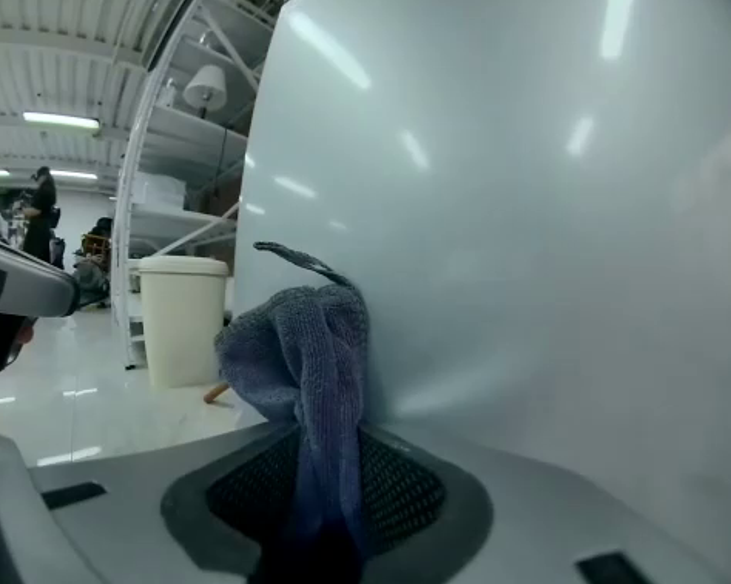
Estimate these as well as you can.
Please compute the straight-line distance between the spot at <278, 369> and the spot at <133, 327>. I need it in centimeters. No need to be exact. 97 cm.
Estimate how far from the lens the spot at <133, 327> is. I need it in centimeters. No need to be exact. 62 cm.
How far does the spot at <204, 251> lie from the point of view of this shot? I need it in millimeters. 1507 mm.
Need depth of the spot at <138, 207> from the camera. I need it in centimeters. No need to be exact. 60 cm.
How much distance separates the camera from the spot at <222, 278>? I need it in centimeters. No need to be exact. 66 cm.
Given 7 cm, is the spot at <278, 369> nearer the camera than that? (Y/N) N.
